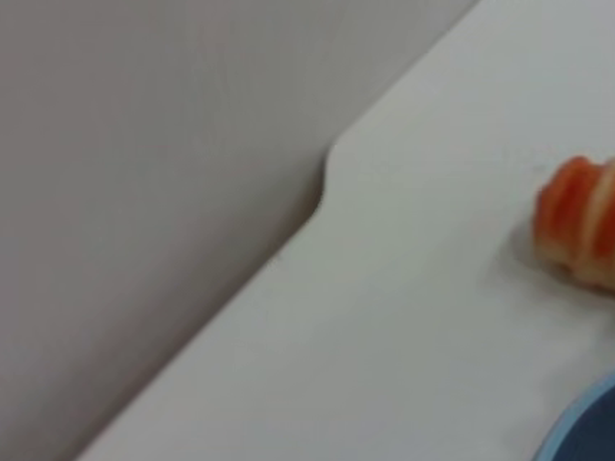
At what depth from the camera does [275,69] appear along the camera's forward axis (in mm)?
399

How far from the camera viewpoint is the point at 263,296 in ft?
1.309

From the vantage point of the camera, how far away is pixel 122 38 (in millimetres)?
311

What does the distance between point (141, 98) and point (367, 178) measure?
0.152m

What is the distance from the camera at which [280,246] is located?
0.465 meters

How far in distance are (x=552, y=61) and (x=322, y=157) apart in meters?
0.148

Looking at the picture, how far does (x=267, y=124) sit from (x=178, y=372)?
12.4 centimetres

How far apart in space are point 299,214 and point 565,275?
0.467 feet

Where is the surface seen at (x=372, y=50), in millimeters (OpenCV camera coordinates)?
(35, -96, 468)

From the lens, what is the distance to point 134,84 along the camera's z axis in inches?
12.83

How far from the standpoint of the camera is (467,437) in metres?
0.341

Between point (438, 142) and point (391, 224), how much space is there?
2.59 inches

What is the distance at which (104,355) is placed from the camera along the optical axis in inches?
14.84

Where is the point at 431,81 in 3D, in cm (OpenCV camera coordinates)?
(7.1, -8.5, 50.3)

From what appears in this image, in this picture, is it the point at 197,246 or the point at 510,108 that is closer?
the point at 197,246

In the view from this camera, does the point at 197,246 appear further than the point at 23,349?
Yes

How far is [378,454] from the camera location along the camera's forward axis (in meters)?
0.338

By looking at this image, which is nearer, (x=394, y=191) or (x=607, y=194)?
(x=607, y=194)

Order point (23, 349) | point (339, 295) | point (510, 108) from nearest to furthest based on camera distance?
point (23, 349), point (339, 295), point (510, 108)

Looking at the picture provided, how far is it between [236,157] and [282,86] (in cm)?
4.1

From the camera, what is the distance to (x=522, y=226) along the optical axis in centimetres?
41.7

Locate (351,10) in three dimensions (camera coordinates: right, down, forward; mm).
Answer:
(22, -109, 434)

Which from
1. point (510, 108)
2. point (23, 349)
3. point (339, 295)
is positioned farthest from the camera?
point (510, 108)
